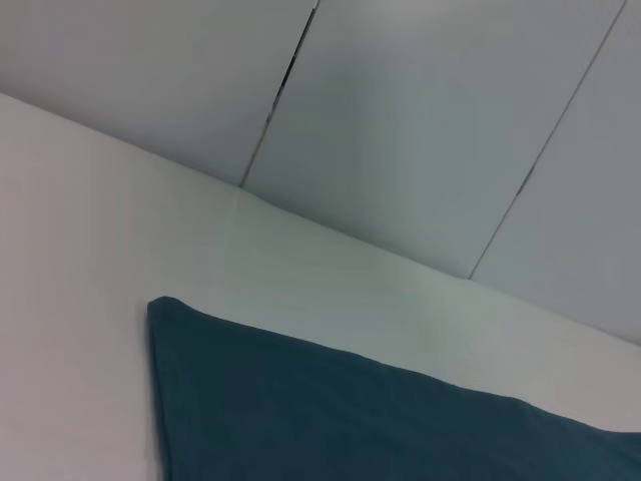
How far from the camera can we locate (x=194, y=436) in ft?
1.12

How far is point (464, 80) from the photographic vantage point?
873mm

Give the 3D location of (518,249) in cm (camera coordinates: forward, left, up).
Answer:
(98.5, -32.9, -0.7)

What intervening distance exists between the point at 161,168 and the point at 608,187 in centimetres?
68.7

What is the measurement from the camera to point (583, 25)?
874 millimetres

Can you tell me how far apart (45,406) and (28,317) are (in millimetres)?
84

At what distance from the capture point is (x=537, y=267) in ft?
3.29

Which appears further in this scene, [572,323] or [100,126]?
[572,323]

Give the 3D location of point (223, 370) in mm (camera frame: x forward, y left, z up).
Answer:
(417, 61, -86)

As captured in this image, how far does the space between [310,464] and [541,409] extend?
338mm

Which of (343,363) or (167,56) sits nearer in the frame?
(343,363)

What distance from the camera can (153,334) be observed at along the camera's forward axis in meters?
0.42

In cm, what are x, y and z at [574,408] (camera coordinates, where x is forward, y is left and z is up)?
(66.1, -28.0, -17.6)

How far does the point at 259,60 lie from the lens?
819mm

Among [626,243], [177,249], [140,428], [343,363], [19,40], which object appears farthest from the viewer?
[626,243]

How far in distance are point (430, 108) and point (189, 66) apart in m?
0.34

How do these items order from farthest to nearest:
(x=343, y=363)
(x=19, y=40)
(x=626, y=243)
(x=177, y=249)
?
(x=626, y=243) → (x=19, y=40) → (x=177, y=249) → (x=343, y=363)

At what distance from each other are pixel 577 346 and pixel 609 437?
0.993 feet

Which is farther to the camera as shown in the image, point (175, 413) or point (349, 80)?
point (349, 80)

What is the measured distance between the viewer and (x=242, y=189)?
0.88 metres

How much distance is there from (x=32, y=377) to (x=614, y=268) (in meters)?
0.96

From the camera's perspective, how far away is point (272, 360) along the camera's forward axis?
45.9 cm

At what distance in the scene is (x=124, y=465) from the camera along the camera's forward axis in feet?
0.99
